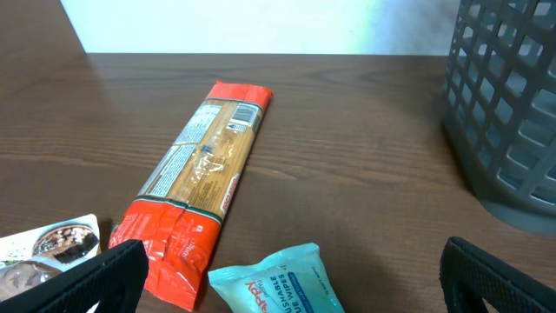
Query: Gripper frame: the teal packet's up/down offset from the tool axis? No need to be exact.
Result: Jog 0.08 m down.
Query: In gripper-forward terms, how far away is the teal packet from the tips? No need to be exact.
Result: About 0.05 m, forward only.
